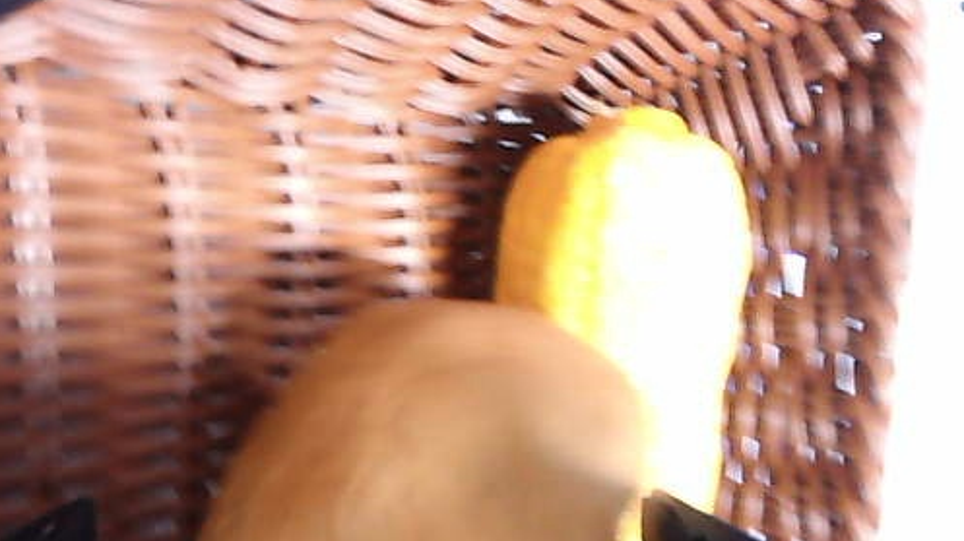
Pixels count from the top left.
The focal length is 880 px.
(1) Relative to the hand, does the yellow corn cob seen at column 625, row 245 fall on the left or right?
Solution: Right.
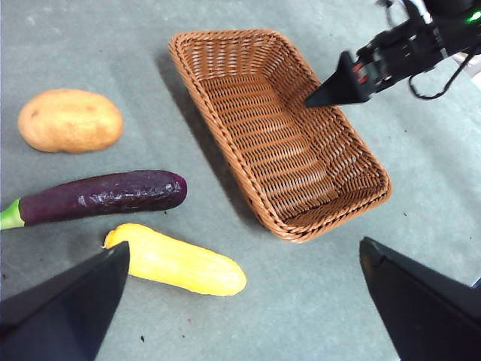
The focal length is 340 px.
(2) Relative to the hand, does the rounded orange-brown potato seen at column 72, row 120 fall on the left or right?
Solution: Left.
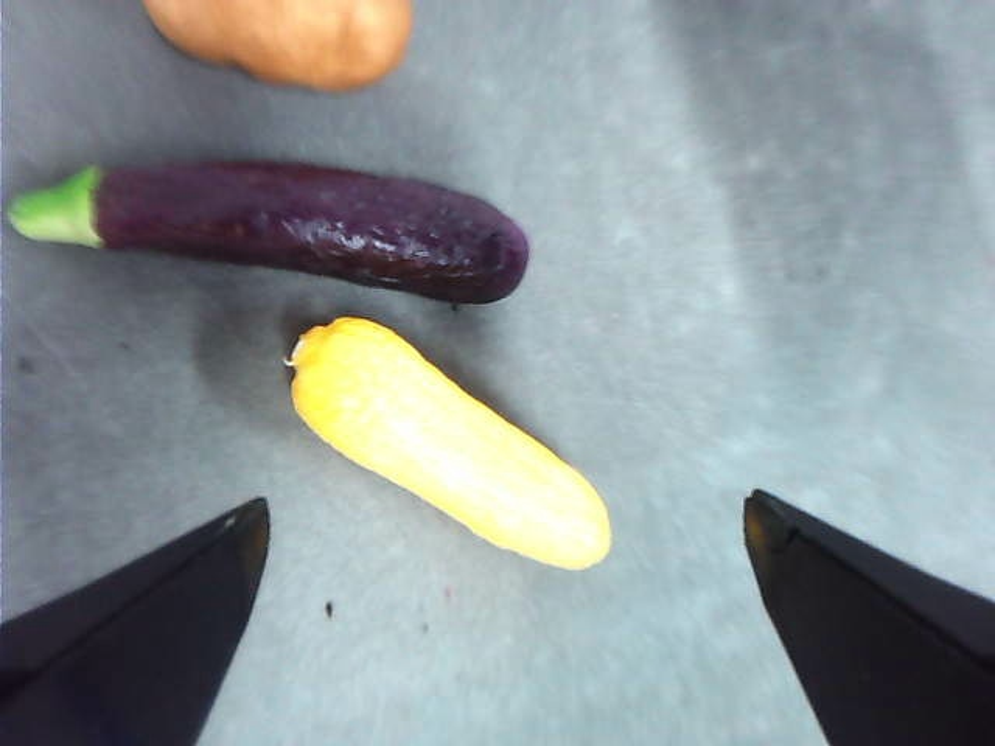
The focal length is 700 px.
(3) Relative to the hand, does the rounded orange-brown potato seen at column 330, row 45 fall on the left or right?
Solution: Left.
